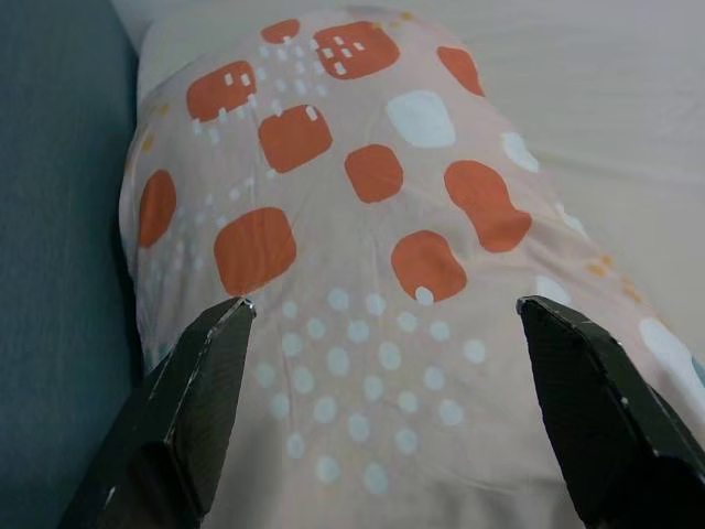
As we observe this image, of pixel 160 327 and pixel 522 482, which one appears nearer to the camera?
pixel 522 482

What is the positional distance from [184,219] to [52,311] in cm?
10.5

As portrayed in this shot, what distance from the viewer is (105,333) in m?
0.365

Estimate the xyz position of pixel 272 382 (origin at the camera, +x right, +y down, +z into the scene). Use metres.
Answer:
(-0.051, 0.069, 0.266)

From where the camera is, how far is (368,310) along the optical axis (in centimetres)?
27.4

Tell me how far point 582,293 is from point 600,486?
0.779ft

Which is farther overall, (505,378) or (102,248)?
(102,248)

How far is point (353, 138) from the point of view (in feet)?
1.076

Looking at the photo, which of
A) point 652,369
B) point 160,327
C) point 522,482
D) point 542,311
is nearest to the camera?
point 542,311

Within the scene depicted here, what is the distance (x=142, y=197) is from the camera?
0.362 meters

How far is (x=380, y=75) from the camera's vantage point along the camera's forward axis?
0.356 meters

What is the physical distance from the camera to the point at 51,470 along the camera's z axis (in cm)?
26.0

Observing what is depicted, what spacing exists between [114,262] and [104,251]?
17mm

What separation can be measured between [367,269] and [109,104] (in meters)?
0.413

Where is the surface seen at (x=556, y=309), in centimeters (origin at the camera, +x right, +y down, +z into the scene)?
(4.4, 0.9, 9.9)

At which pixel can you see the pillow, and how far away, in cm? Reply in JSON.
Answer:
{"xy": [353, 252], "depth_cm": 29.1}

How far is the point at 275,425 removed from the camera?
256 millimetres

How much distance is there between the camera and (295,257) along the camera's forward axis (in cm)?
29.7
